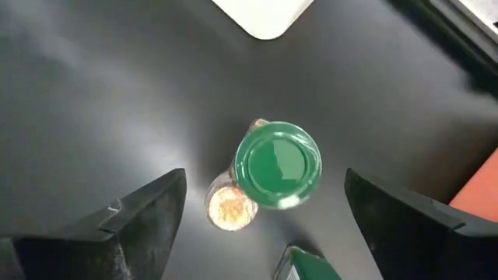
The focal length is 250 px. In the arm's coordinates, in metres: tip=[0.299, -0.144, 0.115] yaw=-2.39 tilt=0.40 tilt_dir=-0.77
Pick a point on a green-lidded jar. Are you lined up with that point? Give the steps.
Green-lidded jar: pixel (278, 165)
Spot straight below the gripper: (270, 177)
Error right in the picture ≈ 0.005 m
Error up in the picture ≈ 0.005 m
Picture right, in the arm's axes = (cos(yaw), sin(yaw)) = (cos(-2.39), sin(-2.39)) = (-0.731, -0.683)
Picture up, in the arm's axes = (-sin(yaw), cos(yaw)) = (0.683, -0.731)
Move = error right * picture right + error up * picture up = 0.005 * (-0.731, -0.683) + 0.005 * (0.683, -0.731) = (0.000, -0.007) m
Target = tip + move = (0.299, -0.144) + (0.000, -0.007) = (0.299, -0.151) m
Distance to move = sqrt(0.000^2 + (-0.007)^2) = 0.007 m
Lined up (within 0.02 m)? 0.007 < 0.02, so yes
